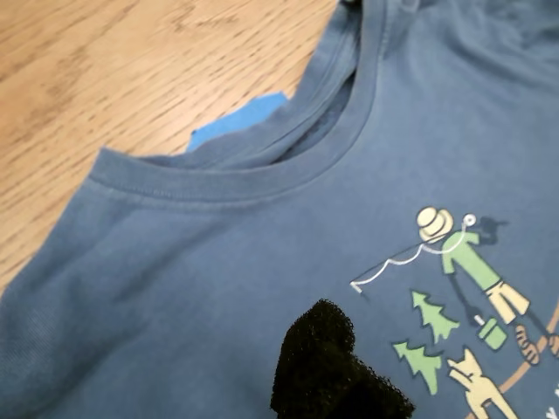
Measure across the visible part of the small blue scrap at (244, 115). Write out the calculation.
True size ≈ 6.4 cm
Edge pixels: (188, 144), (285, 95)
Apparent size = √((285 − 188)² + (144 − 95)²) = 109 px
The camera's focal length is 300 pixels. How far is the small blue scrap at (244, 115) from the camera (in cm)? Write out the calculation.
Depth = focal length × true size ÷ apparent size = 300 × 6.4 ÷ 109 = 17.6 cm
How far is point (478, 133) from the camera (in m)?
0.20
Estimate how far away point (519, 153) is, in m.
0.20
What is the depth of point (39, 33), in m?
0.17
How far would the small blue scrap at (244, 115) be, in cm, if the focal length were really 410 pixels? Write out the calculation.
Depth = focal length × true size ÷ apparent size = 410 × 6.4 ÷ 109 = 24.1 cm
